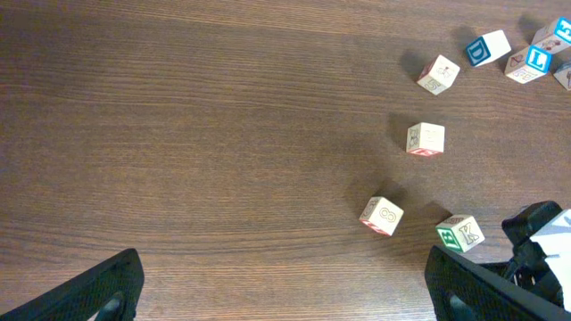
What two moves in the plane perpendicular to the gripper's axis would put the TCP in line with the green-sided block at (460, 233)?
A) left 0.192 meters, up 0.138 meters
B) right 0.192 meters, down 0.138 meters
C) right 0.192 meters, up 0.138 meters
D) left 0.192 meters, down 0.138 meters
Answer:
B
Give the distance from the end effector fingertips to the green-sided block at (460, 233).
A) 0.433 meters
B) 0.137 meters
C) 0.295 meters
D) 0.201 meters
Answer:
C
